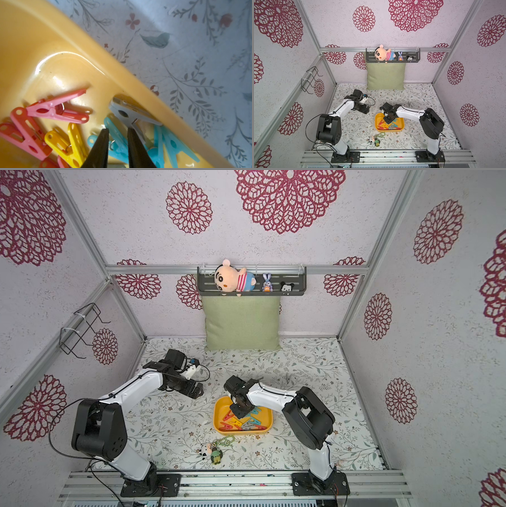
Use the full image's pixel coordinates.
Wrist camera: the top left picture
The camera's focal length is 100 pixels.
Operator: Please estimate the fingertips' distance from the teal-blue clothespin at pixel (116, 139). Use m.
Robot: 0.012 m
